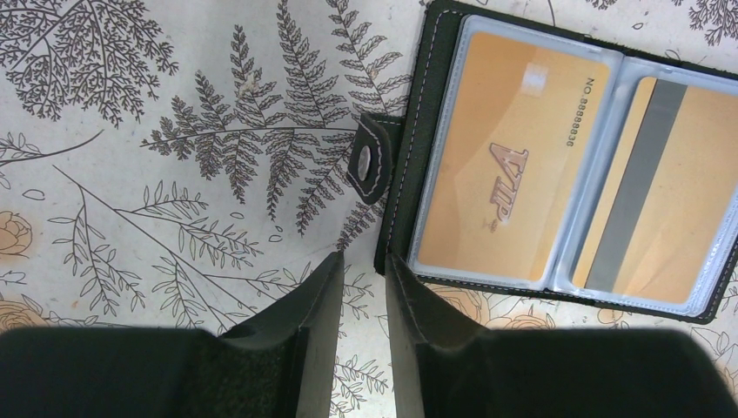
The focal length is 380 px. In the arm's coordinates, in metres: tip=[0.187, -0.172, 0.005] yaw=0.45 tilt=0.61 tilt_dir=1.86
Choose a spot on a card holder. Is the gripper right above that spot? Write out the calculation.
Card holder: pixel (562, 196)
Going straight down, the gripper lands at: (364, 256)
Gap right in the image ≈ 0.076 m
Gap up in the image ≈ 0.027 m
Image right, in the arm's axes = (cos(yaw), sin(yaw)) = (cos(0.45), sin(0.45)) = (0.900, 0.435)
Image up, in the arm's axes = (-sin(yaw), cos(yaw)) = (-0.435, 0.900)
Move = gap right × image right + gap up × image up = 0.076 × (0.900, 0.435) + 0.027 × (-0.435, 0.900) = (0.057, 0.057) m
Goal = tip + move = (0.187, -0.172) + (0.057, 0.057) = (0.244, -0.115) m
Length of the move = √(0.057² + 0.057²) = 0.081 m
Lined up (within 0.02 m)? 0.081 ≥ 0.02, so no
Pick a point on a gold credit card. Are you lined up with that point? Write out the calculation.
Gold credit card: pixel (531, 87)
Going straight down, the gripper lands at: (364, 256)
Gap right in the image ≈ 0.059 m
Gap up in the image ≈ 0.066 m
Image right, in the arm's axes = (cos(yaw), sin(yaw)) = (cos(0.45), sin(0.45)) = (0.900, 0.435)
Image up, in the arm's axes = (-sin(yaw), cos(yaw)) = (-0.435, 0.900)
Move = gap right × image right + gap up × image up = 0.059 × (0.900, 0.435) + 0.066 × (-0.435, 0.900) = (0.024, 0.085) m
Goal = tip + move = (0.187, -0.172) + (0.024, 0.085) = (0.211, -0.087) m
Length of the move = √(0.024² + 0.085²) = 0.088 m
Lined up (within 0.02 m)? 0.088 ≥ 0.02, so no
